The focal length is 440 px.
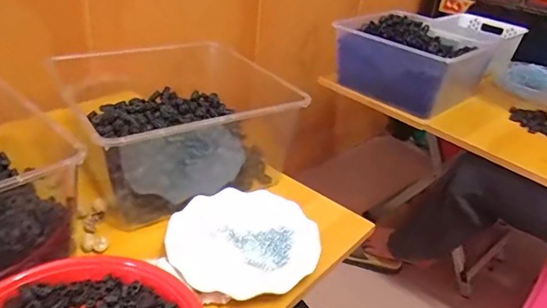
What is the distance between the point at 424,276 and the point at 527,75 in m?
0.620

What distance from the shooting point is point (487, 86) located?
1124 millimetres

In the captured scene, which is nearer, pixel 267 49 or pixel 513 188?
pixel 513 188

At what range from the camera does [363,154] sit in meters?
1.955

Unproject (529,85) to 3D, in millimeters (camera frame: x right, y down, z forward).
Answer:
(679, -182, 1153)

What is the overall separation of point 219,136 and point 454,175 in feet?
1.622

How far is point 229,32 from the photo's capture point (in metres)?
1.057

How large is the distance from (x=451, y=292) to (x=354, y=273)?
28.5cm

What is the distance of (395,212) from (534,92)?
502 mm

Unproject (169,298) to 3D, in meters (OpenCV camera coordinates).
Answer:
(-0.108, 0.150, 0.453)

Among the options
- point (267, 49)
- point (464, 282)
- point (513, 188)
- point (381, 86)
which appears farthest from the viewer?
point (267, 49)

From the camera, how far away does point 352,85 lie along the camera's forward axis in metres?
1.124

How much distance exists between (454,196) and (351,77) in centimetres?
39.1

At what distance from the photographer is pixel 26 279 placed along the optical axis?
45.6cm

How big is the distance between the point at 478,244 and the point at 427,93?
1.835 feet

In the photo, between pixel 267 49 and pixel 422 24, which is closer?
pixel 422 24

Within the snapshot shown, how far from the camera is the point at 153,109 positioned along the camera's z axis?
72.8cm

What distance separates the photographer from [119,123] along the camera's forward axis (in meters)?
0.679

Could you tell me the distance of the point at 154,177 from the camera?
0.624 metres

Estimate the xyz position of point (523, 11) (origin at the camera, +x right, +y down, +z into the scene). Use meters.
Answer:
(0.880, -0.501, 1.531)

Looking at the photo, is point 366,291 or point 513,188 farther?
point 366,291

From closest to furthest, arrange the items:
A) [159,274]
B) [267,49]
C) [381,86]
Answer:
1. [159,274]
2. [381,86]
3. [267,49]

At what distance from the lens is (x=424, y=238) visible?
4.345 feet
